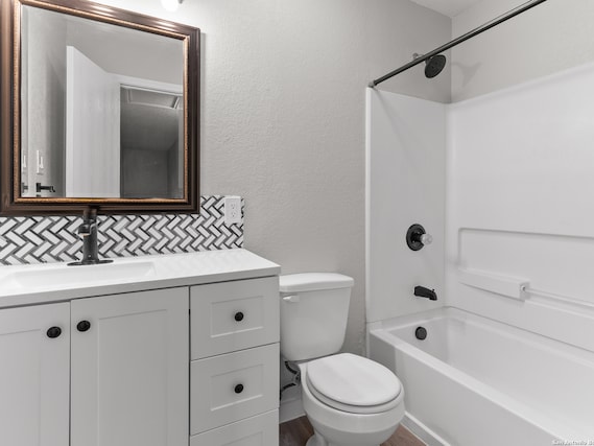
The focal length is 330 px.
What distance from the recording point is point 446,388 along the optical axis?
4.96 ft

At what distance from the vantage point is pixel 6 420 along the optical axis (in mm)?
881

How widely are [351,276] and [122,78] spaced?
5.03 feet

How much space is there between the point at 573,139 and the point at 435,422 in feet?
5.21

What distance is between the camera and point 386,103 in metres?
2.06

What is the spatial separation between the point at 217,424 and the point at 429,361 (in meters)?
1.06

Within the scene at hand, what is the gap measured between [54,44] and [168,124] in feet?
1.59

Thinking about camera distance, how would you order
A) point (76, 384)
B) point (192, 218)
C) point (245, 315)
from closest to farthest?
point (76, 384) → point (245, 315) → point (192, 218)

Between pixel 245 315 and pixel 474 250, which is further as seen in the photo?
pixel 474 250

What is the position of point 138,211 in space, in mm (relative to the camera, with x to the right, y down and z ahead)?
(-689, -50, 1468)

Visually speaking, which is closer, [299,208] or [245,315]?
[245,315]

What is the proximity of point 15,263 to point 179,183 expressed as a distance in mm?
662

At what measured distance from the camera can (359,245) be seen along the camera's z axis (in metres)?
2.03

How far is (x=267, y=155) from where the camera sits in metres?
1.72

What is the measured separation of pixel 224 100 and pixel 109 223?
2.50ft

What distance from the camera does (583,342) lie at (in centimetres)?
163

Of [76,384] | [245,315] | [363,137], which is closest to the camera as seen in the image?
[76,384]

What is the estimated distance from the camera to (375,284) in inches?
80.9

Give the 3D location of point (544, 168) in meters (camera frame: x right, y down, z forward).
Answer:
(1.37, -0.30, 1.79)

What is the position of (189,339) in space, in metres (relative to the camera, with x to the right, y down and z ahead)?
(-0.35, 0.38, 1.09)

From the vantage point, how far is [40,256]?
1306mm

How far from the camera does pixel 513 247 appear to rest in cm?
196

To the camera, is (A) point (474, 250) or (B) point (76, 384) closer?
(B) point (76, 384)
